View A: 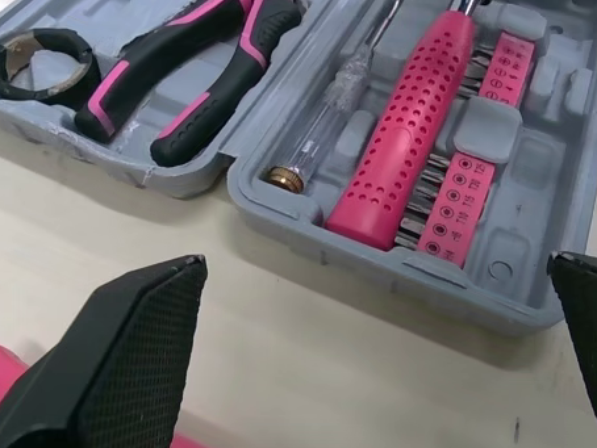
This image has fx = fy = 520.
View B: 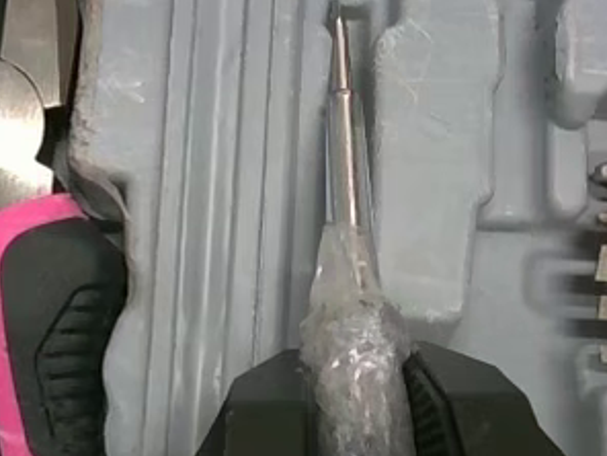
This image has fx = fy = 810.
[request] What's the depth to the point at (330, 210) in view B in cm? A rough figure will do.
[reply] That's 12 centimeters.
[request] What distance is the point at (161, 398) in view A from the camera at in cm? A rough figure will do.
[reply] It's 8 centimeters away.
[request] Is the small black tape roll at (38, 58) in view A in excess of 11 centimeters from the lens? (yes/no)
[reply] yes
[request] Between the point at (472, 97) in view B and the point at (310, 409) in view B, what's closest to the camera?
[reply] The point at (310, 409) in view B is the nearer one.
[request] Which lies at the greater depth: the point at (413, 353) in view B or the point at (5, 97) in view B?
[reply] The point at (5, 97) in view B, I'd say.
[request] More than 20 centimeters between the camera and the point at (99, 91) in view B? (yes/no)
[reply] no
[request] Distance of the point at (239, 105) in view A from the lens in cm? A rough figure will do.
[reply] Around 20 centimeters.
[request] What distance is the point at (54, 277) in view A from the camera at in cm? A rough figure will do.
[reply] Somewhere near 18 centimeters.
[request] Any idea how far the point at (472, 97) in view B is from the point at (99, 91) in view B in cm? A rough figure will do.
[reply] It's about 6 centimeters.
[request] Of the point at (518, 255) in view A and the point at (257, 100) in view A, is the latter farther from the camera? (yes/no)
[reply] yes
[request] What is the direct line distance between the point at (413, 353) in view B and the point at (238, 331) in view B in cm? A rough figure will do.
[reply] Roughly 3 centimeters in a straight line.
